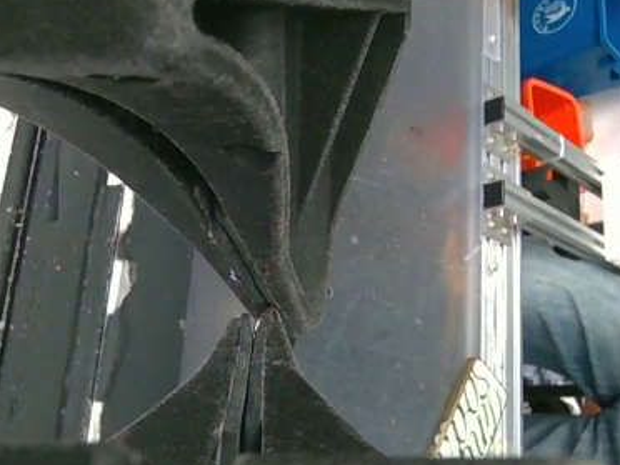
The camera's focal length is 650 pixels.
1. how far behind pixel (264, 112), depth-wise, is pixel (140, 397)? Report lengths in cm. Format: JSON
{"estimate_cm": 35.6}
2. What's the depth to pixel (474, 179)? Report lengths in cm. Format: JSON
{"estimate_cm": 77.6}
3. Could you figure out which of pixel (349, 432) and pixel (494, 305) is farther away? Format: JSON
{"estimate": "pixel (494, 305)"}
